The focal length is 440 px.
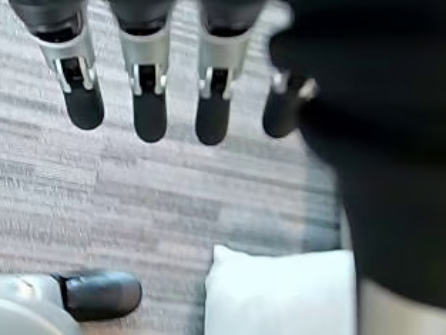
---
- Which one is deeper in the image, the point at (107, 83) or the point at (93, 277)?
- the point at (107, 83)
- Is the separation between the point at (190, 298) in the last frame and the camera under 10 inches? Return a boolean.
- false
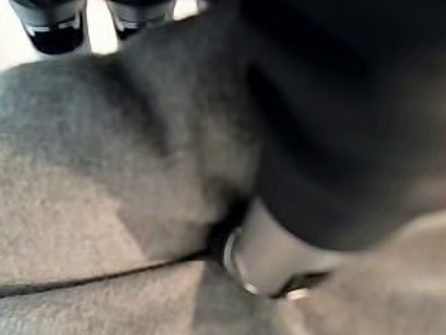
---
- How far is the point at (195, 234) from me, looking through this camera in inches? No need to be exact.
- 4 inches
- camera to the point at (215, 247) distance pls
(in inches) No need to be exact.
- 4 inches
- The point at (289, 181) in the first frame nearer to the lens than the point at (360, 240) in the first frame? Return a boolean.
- false
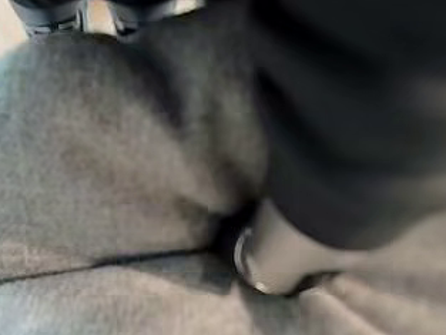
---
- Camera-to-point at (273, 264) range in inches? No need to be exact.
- 3 inches
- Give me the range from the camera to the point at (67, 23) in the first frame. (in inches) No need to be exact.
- 5 inches
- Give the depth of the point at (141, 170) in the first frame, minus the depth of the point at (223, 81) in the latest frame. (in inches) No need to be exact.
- 24 inches
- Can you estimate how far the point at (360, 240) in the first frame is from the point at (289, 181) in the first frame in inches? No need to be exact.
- 28 inches
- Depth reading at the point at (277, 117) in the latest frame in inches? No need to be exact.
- 3 inches
